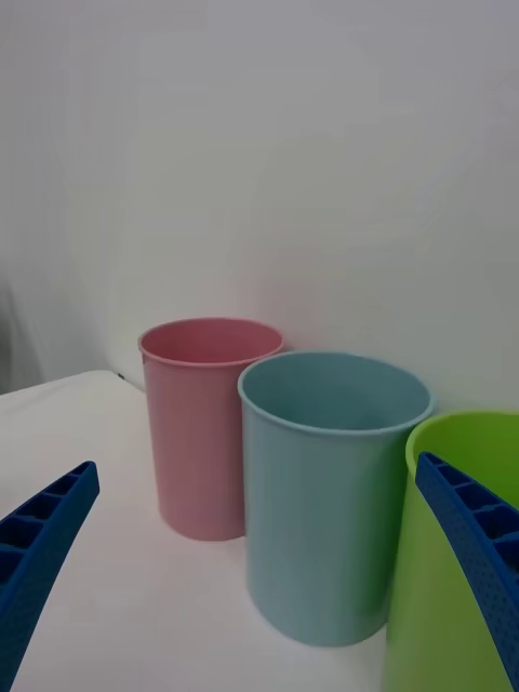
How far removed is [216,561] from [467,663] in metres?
0.284

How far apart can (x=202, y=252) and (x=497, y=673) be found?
53.0 centimetres

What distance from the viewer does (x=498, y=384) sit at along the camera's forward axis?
35.5 cm

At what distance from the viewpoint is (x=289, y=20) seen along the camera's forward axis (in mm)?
416

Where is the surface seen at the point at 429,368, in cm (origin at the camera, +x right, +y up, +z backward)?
(16.3, -1.8, -39.6)

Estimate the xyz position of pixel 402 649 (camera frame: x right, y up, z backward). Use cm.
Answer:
(10.0, -20.3, -28.4)

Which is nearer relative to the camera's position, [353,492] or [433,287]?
[353,492]

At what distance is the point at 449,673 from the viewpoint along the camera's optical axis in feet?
0.807

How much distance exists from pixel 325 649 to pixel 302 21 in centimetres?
58.5

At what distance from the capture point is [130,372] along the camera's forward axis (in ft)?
2.893

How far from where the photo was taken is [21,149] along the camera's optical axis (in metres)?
1.047

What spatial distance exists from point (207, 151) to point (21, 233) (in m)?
0.886

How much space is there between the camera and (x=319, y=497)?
0.317 metres

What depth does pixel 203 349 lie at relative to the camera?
554mm

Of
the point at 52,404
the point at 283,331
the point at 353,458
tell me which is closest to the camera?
the point at 353,458

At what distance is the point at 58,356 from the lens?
3.943 ft

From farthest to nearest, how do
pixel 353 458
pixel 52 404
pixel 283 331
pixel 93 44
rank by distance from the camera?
pixel 52 404
pixel 93 44
pixel 283 331
pixel 353 458

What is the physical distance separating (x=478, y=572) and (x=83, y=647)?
40.1 cm

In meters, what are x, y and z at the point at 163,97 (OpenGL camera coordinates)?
(-0.127, 0.349, -0.585)

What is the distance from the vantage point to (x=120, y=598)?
417mm

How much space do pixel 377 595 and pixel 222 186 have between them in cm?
48.0

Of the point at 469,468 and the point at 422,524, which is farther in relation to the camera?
the point at 469,468

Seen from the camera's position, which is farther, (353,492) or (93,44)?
(93,44)
